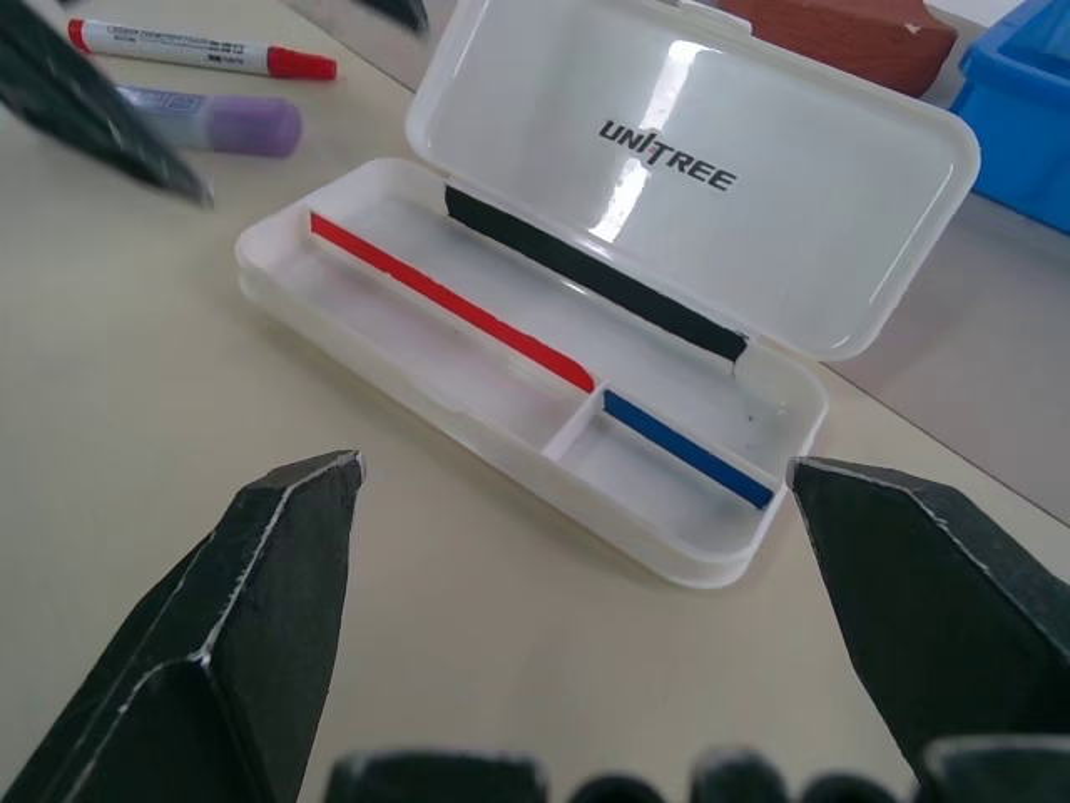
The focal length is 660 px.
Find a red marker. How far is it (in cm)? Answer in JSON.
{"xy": [199, 46], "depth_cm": 32.6}
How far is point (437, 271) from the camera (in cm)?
25.1
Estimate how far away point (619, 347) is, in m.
0.237
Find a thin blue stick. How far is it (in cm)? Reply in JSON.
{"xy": [684, 449], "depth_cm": 20.8}
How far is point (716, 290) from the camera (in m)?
0.239
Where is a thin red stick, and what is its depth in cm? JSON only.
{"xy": [442, 301], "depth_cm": 23.7}
